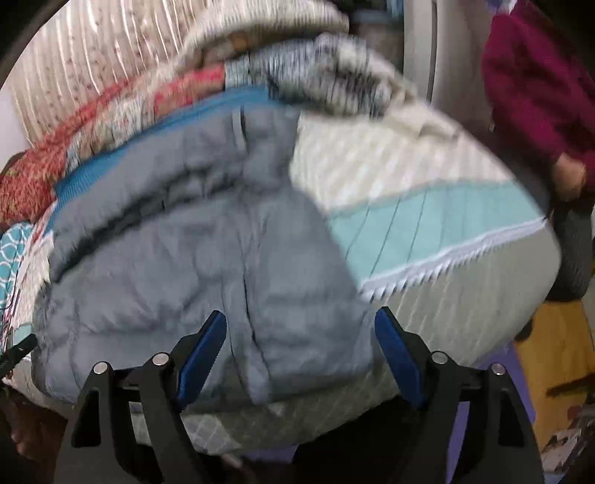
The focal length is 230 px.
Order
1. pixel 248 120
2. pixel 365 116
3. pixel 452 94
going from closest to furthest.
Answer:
pixel 248 120 < pixel 365 116 < pixel 452 94

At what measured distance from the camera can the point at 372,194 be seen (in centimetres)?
22.8

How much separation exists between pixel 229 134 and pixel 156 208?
126 mm

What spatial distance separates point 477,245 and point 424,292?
0.279 ft

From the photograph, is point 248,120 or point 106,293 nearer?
point 106,293

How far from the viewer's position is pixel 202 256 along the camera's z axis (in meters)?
0.20

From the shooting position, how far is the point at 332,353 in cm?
13.4

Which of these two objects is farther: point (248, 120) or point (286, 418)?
point (248, 120)

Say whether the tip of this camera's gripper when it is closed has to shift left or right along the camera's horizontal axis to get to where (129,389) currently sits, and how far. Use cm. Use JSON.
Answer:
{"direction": "left", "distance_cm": 6.0}

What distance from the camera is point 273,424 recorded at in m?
0.14

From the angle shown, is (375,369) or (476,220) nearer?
(375,369)

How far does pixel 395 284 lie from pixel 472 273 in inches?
3.14

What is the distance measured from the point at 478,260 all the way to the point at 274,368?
0.653 ft

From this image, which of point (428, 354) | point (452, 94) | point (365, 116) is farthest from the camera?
point (452, 94)

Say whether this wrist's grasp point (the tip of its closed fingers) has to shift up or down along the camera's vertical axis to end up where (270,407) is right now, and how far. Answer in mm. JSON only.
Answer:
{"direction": "down", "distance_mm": 78}

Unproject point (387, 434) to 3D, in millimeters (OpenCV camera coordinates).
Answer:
(65, 132, 119)

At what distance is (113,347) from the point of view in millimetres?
156

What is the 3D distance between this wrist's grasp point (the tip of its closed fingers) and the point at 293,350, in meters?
0.03

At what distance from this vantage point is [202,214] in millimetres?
223

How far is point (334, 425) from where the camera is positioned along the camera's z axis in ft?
0.44

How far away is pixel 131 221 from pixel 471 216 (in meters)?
0.40

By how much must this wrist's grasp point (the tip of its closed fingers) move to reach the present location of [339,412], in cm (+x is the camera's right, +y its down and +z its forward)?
(2.8, 8.0, 0.8)

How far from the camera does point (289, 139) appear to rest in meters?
0.29

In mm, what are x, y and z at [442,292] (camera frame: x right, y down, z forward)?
(117, 31, 158)

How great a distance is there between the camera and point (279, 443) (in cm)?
12.8

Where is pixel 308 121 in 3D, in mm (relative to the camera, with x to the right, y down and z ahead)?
(17, -231, 353)

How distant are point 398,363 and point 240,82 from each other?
0.76 metres
